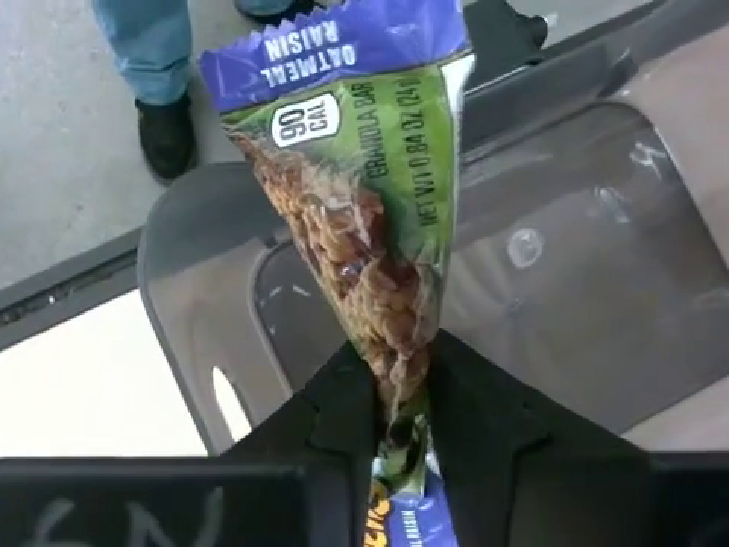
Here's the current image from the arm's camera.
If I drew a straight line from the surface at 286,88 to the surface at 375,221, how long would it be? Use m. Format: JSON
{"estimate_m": 0.027}
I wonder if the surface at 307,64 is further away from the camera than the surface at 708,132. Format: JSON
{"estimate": false}
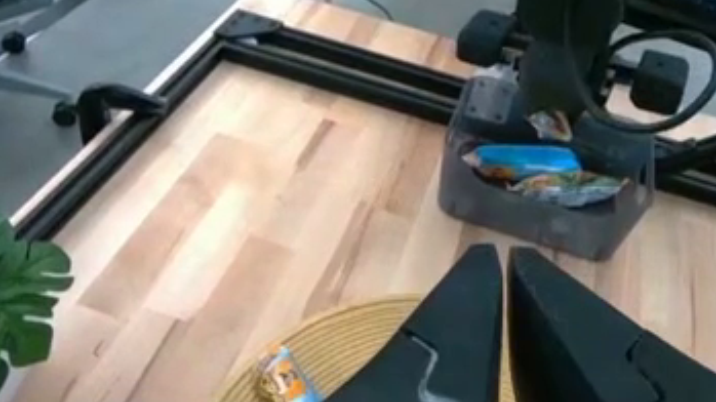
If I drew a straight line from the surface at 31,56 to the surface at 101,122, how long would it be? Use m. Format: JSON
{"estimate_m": 1.594}
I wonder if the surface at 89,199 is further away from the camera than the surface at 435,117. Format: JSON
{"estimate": false}
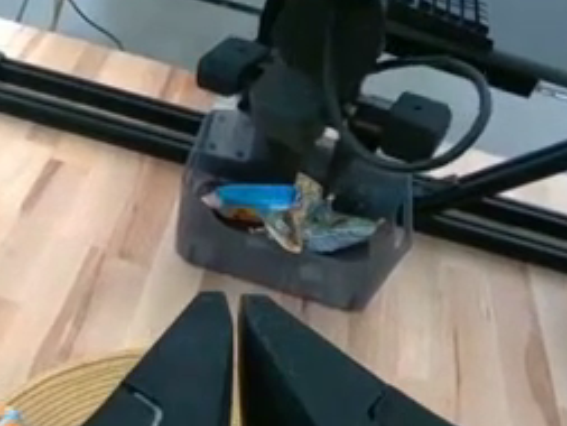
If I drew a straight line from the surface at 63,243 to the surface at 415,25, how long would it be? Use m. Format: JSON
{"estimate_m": 0.557}
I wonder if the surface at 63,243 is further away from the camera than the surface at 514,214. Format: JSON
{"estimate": false}
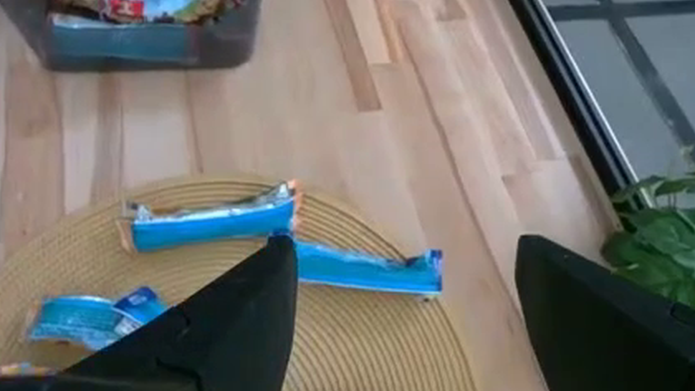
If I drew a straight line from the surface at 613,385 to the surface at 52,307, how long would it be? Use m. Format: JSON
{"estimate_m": 0.358}
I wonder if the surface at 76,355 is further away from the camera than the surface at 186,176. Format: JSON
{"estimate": false}
